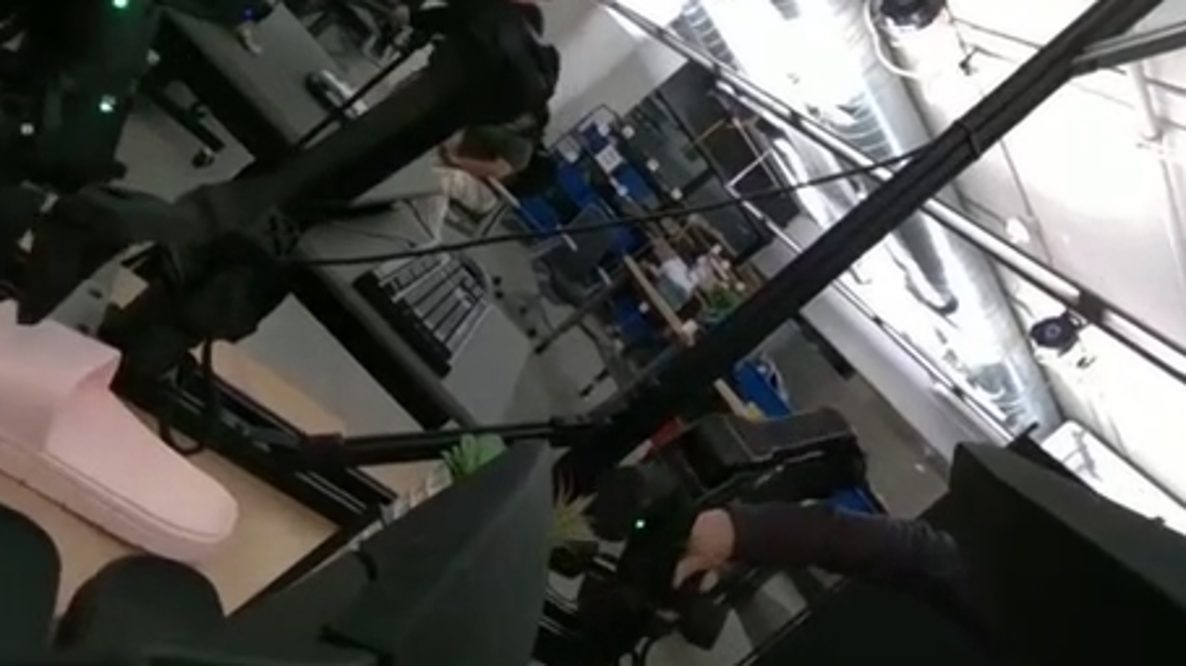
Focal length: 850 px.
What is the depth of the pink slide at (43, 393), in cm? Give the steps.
Physical span ≈ 9.0 cm
Edges: (2, 468), (78, 334)
Span in pixels = √((78 - 2)² + (468 - 334)²) = 154 px
Distance = focal length · physical span / span in pixels = 850 · 9.0 / 154 = 49.7 cm
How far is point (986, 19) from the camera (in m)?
3.82
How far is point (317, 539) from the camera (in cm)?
70.6
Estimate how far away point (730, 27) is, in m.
4.96
